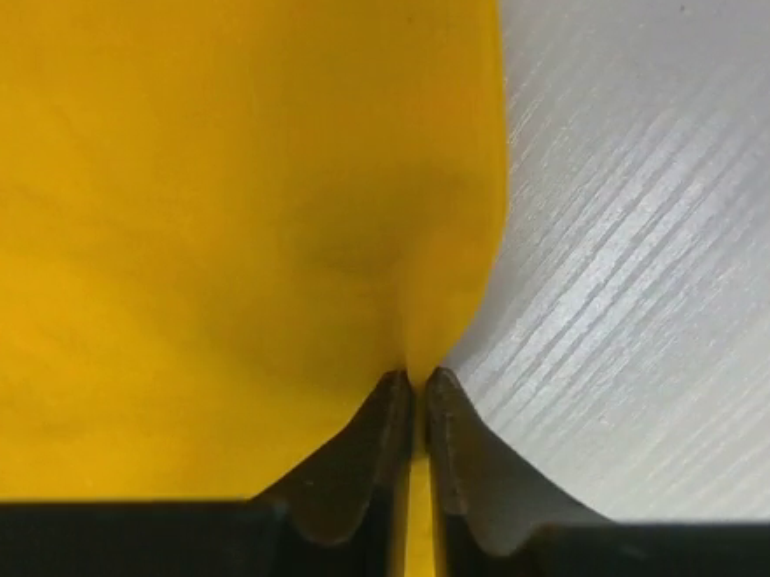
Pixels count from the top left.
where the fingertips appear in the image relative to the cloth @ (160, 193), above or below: below
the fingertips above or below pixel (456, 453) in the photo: above
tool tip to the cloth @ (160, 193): 7 cm
